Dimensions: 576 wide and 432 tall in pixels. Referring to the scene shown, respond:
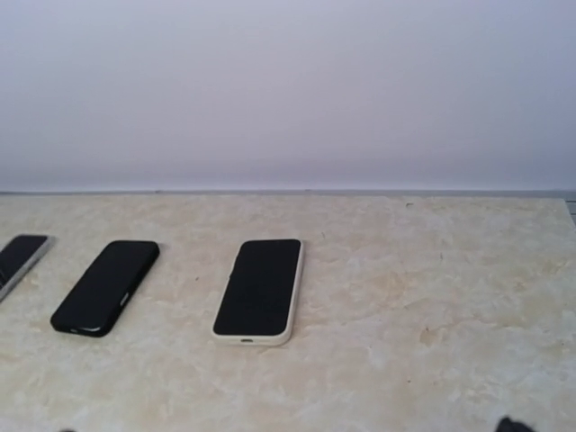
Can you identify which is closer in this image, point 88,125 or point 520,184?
point 520,184

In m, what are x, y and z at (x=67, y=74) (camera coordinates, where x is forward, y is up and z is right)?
(0.638, 0.214, -0.326)

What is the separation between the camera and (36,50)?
2.051ft

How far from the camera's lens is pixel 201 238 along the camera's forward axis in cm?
56.9

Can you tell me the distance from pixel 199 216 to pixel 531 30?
477 millimetres

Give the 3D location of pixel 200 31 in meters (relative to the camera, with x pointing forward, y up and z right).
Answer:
(0.563, 0.238, -0.107)

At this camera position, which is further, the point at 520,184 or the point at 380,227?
the point at 520,184

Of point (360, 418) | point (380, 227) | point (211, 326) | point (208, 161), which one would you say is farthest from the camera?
point (208, 161)

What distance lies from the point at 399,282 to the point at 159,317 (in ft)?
0.811

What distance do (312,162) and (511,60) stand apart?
11.44 inches

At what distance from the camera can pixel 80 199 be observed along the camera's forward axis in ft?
2.327

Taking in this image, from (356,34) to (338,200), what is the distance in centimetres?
21.1

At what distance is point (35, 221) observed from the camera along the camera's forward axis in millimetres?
668

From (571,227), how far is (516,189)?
0.369 ft

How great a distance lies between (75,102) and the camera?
0.663m

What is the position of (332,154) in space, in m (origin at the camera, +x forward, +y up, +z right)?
(0.622, 0.085, 0.067)

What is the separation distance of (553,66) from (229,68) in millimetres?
405

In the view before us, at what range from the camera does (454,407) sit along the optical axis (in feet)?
1.071

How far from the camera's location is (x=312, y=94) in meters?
0.580

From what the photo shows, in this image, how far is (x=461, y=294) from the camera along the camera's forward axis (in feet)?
1.397

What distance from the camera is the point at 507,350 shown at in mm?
362

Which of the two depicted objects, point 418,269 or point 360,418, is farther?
point 418,269

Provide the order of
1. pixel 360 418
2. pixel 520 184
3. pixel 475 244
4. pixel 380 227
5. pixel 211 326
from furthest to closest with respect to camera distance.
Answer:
pixel 520 184, pixel 380 227, pixel 475 244, pixel 211 326, pixel 360 418
